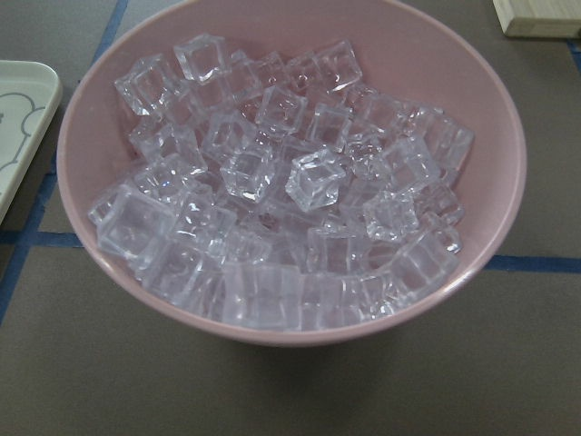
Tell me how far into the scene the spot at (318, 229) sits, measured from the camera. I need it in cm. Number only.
21.0
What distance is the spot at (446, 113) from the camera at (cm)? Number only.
23.4
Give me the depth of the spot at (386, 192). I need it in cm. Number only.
21.6
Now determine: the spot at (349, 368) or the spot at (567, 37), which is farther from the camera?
spot at (567, 37)
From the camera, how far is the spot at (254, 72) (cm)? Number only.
25.5
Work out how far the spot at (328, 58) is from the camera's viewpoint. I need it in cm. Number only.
25.7
